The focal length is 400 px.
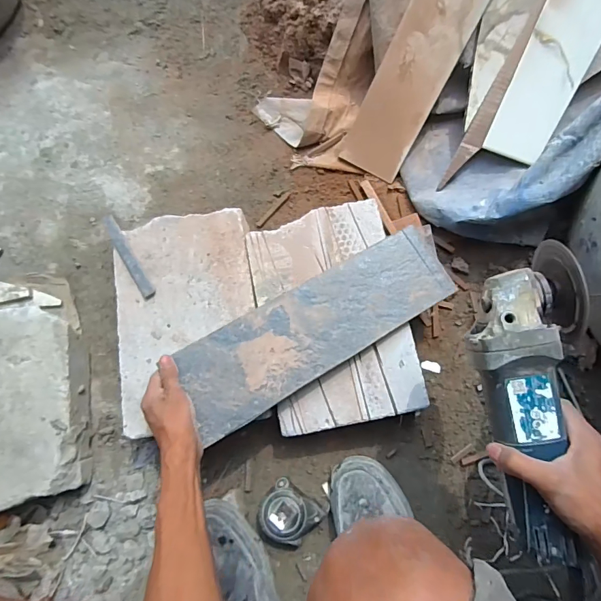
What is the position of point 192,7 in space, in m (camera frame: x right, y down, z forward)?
(-0.234, -0.636, 0.869)

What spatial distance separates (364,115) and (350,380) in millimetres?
422

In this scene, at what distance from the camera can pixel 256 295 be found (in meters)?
0.574

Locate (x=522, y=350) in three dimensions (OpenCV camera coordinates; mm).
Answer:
(191, 43, 343)

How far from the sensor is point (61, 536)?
0.575 meters

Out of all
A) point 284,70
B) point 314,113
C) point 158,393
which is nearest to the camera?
point 158,393

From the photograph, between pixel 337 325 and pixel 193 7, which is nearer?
pixel 337 325

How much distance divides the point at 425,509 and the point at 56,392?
0.532 metres

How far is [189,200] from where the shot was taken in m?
0.692

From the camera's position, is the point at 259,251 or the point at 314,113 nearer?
the point at 259,251

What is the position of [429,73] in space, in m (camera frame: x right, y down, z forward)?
(0.195, -0.340, 0.595)

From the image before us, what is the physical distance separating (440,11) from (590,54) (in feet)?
0.683

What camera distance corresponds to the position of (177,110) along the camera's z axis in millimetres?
769

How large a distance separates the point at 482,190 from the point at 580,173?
0.126m

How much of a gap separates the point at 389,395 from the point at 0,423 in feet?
1.693

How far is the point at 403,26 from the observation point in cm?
58.9

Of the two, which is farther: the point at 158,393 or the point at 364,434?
the point at 364,434

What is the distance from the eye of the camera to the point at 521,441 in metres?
0.353

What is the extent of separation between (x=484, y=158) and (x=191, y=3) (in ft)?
2.387

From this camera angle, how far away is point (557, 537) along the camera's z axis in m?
0.346

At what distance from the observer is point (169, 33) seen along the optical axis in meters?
0.853

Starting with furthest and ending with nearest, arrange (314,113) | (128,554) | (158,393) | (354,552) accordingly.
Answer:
(314,113) > (128,554) > (158,393) > (354,552)

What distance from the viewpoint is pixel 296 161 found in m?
0.692
